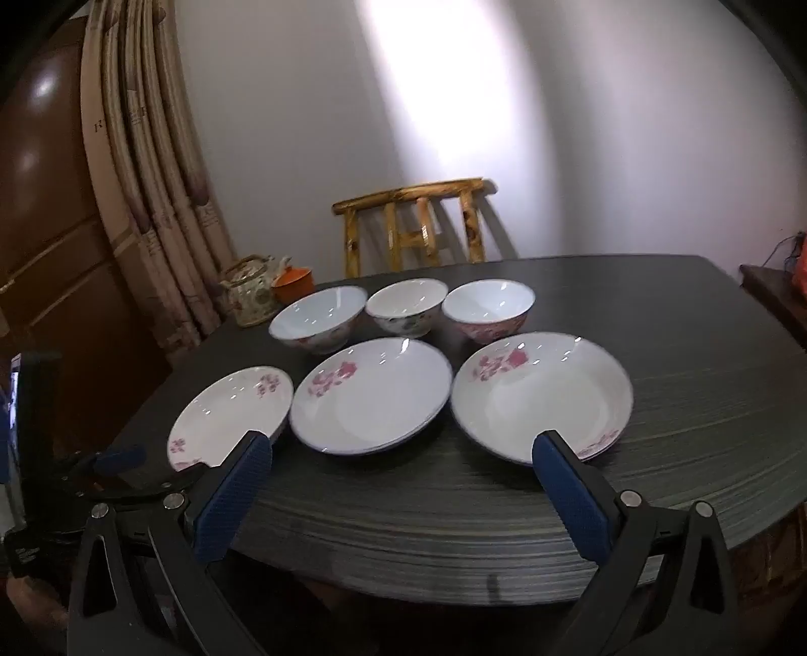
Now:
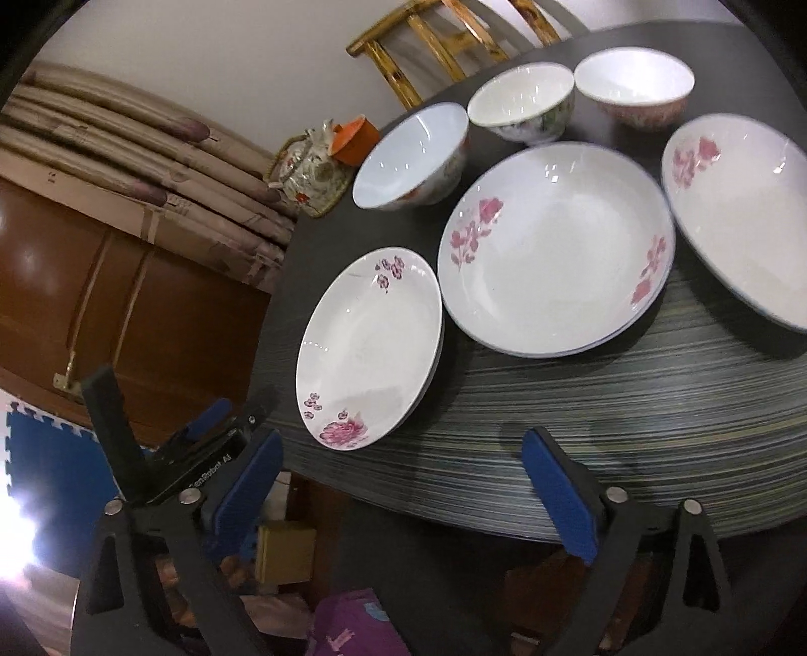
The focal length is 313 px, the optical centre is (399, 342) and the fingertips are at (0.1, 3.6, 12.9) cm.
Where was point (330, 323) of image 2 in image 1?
[214, 399]
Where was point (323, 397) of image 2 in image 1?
[188, 444]
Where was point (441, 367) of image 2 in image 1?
[274, 448]
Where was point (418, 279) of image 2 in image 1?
[283, 396]
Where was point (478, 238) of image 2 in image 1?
[331, 384]
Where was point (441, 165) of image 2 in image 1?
[329, 330]
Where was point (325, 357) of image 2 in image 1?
[203, 418]
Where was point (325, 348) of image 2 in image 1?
[206, 412]
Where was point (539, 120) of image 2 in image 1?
[404, 321]
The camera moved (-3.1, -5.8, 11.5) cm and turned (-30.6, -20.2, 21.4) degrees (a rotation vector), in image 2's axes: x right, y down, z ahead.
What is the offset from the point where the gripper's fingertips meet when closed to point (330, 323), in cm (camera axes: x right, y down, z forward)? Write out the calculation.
Same point in image 1: (214, 399)
Lens distortion: too large to triangulate
Depth by eye: about 33.1 cm
Right of the camera: about -7.5 cm
Down from the camera: about -2.0 cm
From the fingertips = (right, down, depth) - fingertips = (-7.5, -2.0, 33.1) - (0.1, 3.6, 12.9) = (-7.6, -5.6, 20.2) cm
Between the fingers? no
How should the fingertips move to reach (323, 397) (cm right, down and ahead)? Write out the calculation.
Same point in image 1: (188, 444)
Lens distortion: too large to triangulate
Depth by eye: about 30.6 cm
Right of the camera: about -7.7 cm
Down from the camera: about 5.6 cm
From the fingertips = (right, down, depth) - fingertips = (-7.7, 5.6, 30.6) - (0.1, 3.6, 12.9) = (-7.8, 2.0, 17.7) cm
Between the fingers? no
